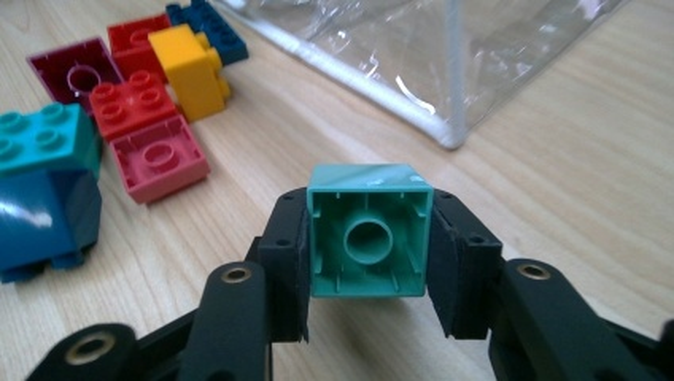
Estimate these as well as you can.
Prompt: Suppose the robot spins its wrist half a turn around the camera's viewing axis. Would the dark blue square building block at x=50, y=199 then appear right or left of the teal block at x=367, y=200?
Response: Right

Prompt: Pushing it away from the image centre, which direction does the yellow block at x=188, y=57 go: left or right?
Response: Left

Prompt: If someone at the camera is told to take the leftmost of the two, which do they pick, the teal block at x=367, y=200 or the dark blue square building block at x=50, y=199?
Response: The dark blue square building block

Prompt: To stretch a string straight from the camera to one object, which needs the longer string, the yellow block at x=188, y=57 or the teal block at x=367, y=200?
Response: The yellow block

